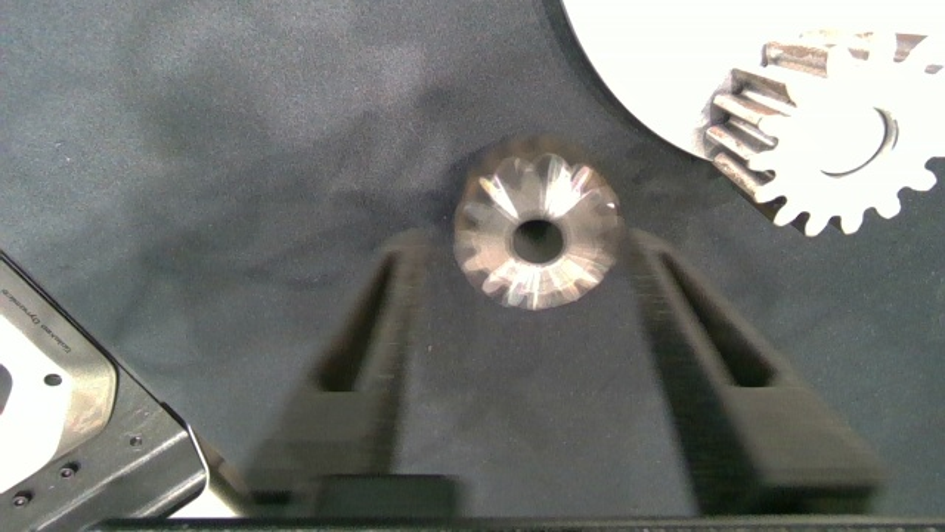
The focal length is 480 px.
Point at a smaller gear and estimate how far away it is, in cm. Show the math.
Location: (538, 241)
Opposite edges: (455, 232), (617, 232)
Apparent span = 617 - 455 = 162 px
Physical span: about 3.9 cm
Depth = focal length * physical span / apparent span = 480 * 3.9 / 162 = 11.6 cm
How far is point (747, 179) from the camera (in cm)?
10.8
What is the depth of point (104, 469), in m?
0.281
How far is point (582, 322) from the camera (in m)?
0.165
